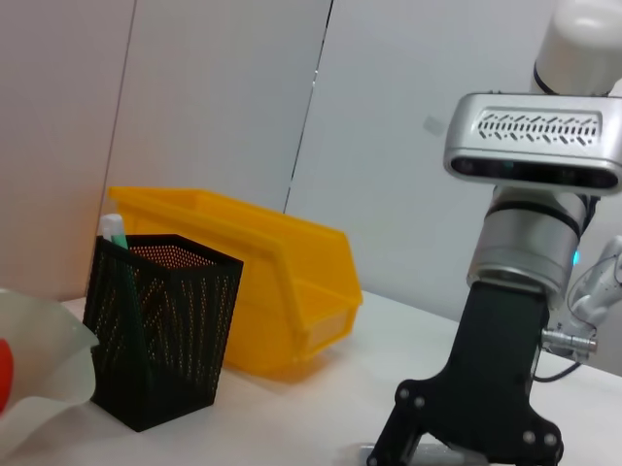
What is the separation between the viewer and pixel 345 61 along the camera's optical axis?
35.67 inches

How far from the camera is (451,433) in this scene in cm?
31.7

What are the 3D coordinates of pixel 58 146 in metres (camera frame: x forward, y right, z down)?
(0.517, -0.213, -0.078)

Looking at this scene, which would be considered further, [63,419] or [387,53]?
[387,53]

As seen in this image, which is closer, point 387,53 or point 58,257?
point 58,257

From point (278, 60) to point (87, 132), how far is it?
348 millimetres

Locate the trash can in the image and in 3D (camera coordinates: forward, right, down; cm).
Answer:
(283, 282), at (47.1, -1.7, 3.7)

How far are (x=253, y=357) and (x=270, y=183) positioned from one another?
44.0cm

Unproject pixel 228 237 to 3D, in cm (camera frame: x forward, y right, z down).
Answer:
(48.5, -6.2, 0.1)

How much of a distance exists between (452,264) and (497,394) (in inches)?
22.43

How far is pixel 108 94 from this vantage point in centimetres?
55.2

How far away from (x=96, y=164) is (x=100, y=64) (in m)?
0.092

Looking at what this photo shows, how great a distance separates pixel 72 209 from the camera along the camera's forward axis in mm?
551

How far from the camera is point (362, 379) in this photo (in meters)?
0.547

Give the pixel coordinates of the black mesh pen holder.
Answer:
[160, 340]

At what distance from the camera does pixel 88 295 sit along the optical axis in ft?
1.311

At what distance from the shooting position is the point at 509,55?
2.714 ft

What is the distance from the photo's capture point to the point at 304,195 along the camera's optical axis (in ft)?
3.097

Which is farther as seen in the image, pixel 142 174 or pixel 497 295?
pixel 142 174
